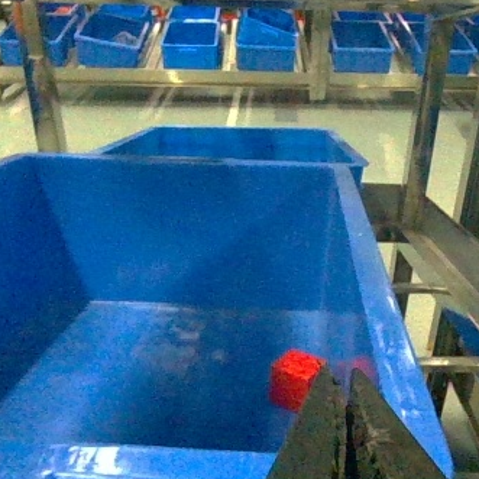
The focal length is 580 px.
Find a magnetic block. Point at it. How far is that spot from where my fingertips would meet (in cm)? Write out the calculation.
Where the fingertips would meet: pixel (340, 390), depth ≈ 10.1 cm
Magnetic block: pixel (297, 378), depth ≈ 47.4 cm
Forward = object depth - fingertip depth = 47.4 - 10.1 = 37.3 cm
Right of the fingertips ≈ -0.2 cm
Down from the fingertips ≈ 7.4 cm
Total distance = sqrt(forward^2 + right^2 + down^2) = sqrt(37.3^2 + (-0.2)^2 + 7.4^2) = 38.0 cm
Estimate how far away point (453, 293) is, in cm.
79.5
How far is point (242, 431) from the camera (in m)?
0.464
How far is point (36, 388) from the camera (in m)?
0.506
